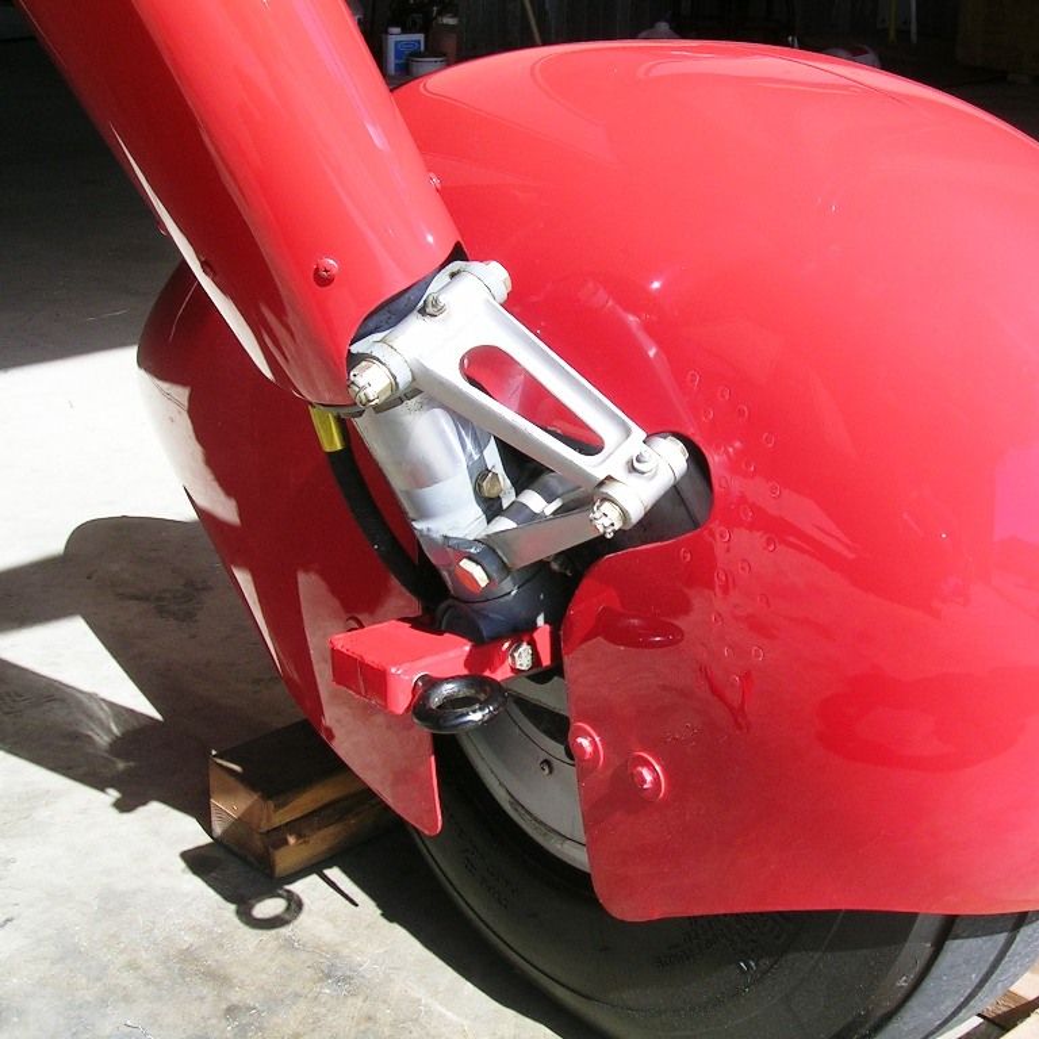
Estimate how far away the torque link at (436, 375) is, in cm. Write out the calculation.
Edges: (431, 279), (637, 524)
Real size ≈ 18.0 cm
Size in the image = √((637 − 431)² + (524 − 279)²) = 320 px
Focal length ≈ 1920 px
Depth = focal length × real size / size in the image = 1920 × 18.0 / 320 = 108.0 cm
